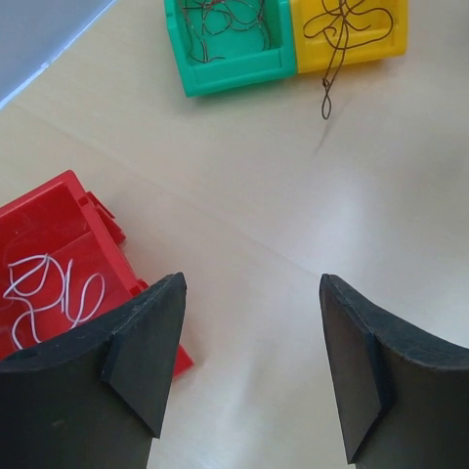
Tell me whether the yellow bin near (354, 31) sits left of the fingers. No
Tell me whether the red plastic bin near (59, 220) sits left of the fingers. Yes
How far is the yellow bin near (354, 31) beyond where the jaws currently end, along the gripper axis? 0.385 m
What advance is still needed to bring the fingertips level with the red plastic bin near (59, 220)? 0.140 m
